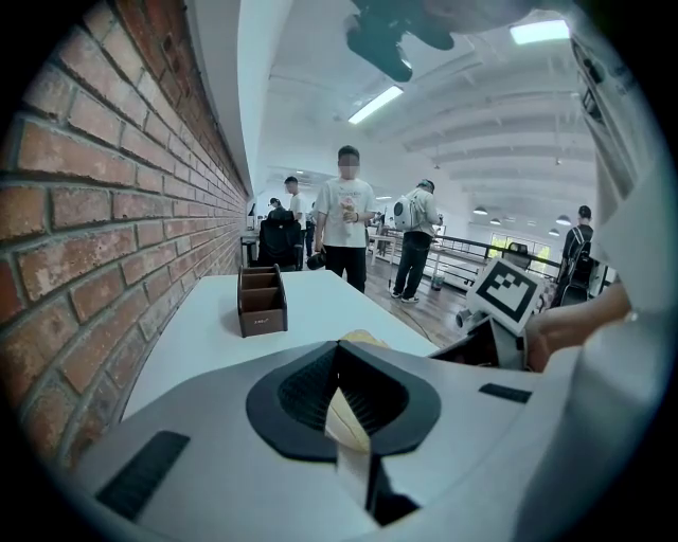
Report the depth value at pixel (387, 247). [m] Around 4.285 metres
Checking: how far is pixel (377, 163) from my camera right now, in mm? Around 3494 millimetres
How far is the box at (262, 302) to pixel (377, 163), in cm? Around 431.4 centimetres
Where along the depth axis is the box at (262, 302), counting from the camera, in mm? Around 335 millimetres
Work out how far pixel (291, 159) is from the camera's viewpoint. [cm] Around 274.1 centimetres
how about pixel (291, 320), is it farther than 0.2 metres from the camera Yes
